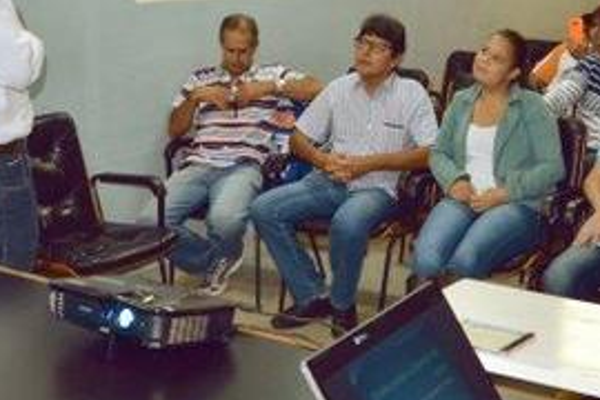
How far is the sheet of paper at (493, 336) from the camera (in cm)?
242.6
